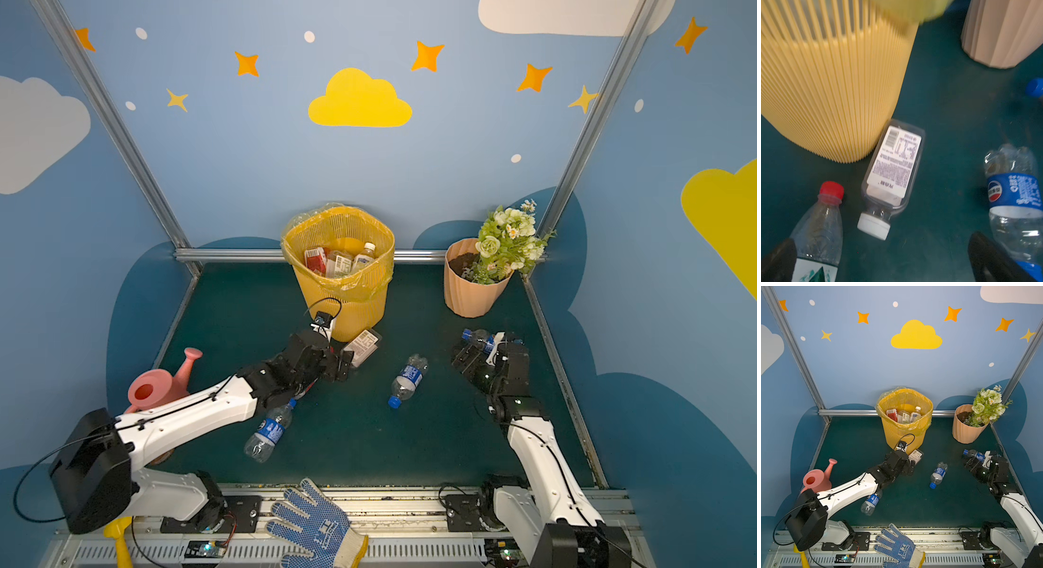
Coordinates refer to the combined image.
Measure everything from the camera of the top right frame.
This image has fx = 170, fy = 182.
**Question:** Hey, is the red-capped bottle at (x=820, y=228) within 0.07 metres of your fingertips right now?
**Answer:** no

